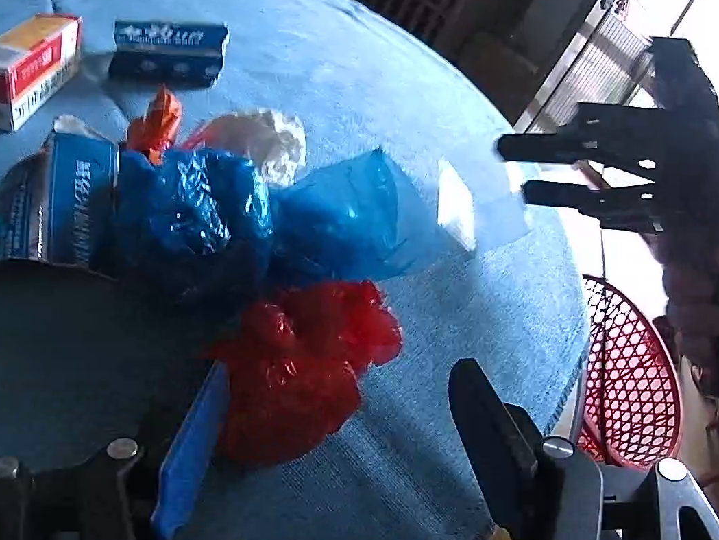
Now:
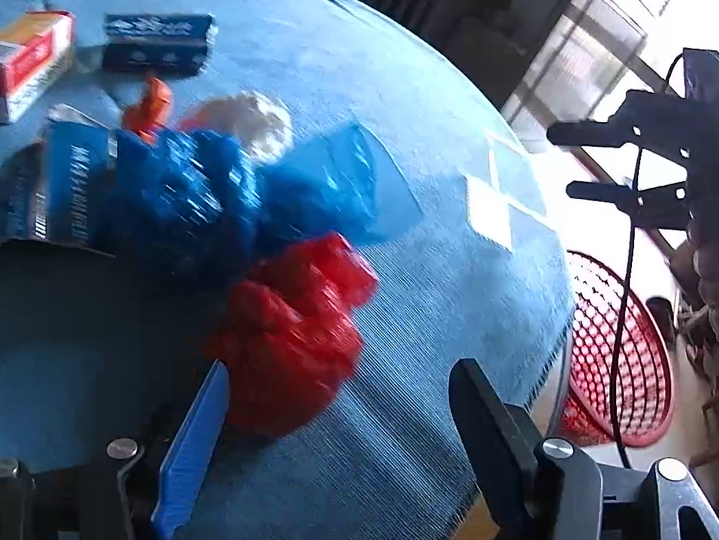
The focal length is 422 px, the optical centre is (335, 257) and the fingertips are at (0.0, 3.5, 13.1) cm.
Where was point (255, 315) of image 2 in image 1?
[263, 347]
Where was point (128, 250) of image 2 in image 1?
[133, 277]
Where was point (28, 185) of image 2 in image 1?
[29, 201]
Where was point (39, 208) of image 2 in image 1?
[39, 225]
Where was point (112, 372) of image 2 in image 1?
[113, 402]
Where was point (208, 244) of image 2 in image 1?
[217, 271]
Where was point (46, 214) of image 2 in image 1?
[46, 232]
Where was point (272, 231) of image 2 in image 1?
[285, 261]
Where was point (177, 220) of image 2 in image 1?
[185, 251]
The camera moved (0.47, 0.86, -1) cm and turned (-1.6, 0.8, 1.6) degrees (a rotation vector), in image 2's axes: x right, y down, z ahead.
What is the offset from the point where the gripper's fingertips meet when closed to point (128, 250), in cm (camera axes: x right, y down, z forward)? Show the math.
In image 1: (133, 277)
Lens distortion: too large to triangulate
Depth by eye ≈ 15.9 cm
Right of the camera ≈ -8.5 cm
Down from the camera ≈ -0.3 cm
From the fingertips = (right, down, depth) - fingertips = (-8.5, -0.3, 15.9) - (0.0, 3.5, 13.1) = (-8.5, -3.8, 2.8) cm
Between the fingers? no
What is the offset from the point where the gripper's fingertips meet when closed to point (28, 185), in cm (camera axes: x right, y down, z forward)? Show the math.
In image 1: (29, 201)
Lens distortion: too large to triangulate
Depth by eye ≈ 16.1 cm
Right of the camera ≈ -14.8 cm
Down from the camera ≈ -3.5 cm
From the fingertips = (right, down, depth) - fingertips = (-14.8, -3.5, 16.1) - (0.0, 3.5, 13.1) = (-14.8, -7.0, 3.0) cm
Between the fingers? no
